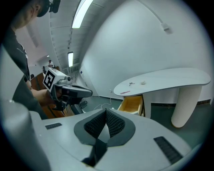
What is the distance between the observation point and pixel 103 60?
4.440 feet

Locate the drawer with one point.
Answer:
(132, 103)

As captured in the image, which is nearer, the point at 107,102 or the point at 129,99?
the point at 129,99

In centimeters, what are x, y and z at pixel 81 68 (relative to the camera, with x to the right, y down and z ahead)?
(-164.5, -104.8, 287.5)

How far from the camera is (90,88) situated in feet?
10.202

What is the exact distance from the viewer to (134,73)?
3.057ft

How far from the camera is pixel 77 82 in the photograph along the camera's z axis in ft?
15.656

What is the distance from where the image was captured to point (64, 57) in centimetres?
172.4

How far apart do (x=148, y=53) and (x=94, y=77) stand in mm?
1998

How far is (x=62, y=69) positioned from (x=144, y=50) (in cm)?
372.5

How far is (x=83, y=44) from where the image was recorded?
1610 millimetres

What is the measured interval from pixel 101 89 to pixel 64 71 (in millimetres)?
2786

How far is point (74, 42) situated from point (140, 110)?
8.418 feet

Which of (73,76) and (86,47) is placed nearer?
(86,47)

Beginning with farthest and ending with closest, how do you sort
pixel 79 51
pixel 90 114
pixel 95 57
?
pixel 79 51
pixel 95 57
pixel 90 114

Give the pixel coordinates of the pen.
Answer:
(125, 92)

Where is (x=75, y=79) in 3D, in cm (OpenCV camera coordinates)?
(-312.0, -52.0, 444.5)

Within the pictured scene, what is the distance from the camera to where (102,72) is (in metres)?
1.617

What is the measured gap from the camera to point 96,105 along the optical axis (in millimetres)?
2102
